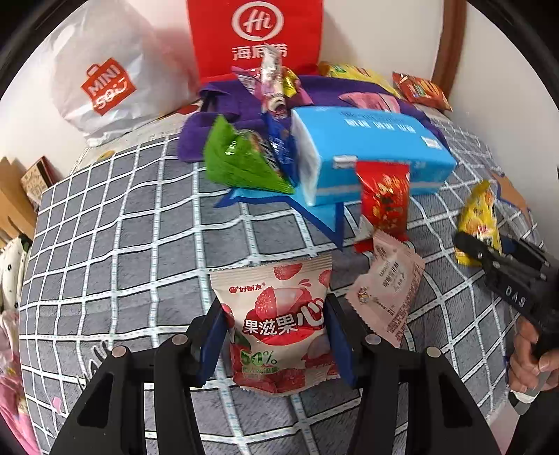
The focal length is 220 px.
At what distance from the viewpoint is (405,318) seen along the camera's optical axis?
11.7cm

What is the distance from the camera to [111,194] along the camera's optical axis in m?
0.20

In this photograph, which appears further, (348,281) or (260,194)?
(260,194)

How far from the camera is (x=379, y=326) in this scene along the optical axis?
11.4cm

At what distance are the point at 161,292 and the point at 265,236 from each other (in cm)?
9.0

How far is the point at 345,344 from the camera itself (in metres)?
0.07

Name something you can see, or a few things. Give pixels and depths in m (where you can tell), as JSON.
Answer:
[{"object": "green packet", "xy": [241, 161], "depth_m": 0.160}, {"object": "white bag", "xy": [105, 70]}, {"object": "pale pink packet", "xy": [388, 291], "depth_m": 0.121}, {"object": "red packet", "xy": [384, 203], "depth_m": 0.141}, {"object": "pink-and-white fruit gummy packet", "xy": [280, 315], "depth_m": 0.094}, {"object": "red bag", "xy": [255, 35]}]

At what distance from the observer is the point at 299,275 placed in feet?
0.33

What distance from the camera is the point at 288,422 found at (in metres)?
0.09

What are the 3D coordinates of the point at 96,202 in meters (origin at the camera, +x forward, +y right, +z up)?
(0.192, -0.218, 0.050)

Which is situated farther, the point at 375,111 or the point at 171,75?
the point at 171,75

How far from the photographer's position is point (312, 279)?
0.10 m

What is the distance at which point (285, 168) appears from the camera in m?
0.18

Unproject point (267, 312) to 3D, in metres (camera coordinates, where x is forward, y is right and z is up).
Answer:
(0.093, -0.004, -0.031)

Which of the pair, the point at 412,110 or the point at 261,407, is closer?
the point at 261,407

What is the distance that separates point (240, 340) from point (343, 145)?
143mm

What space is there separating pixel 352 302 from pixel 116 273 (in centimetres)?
18.6

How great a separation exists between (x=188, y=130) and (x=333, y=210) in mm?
172
